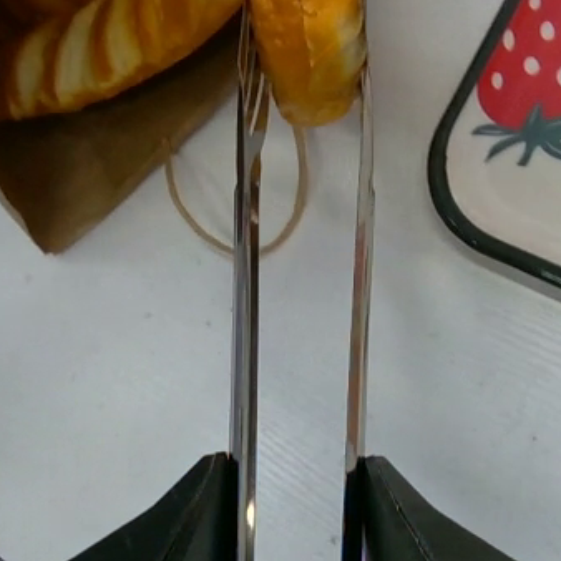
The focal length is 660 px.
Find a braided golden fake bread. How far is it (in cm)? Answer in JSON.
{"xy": [307, 12], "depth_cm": 18.1}
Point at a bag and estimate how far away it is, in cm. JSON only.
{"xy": [63, 170], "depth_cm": 36.0}
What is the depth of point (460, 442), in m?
0.289
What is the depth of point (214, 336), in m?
0.335
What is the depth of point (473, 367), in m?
0.290
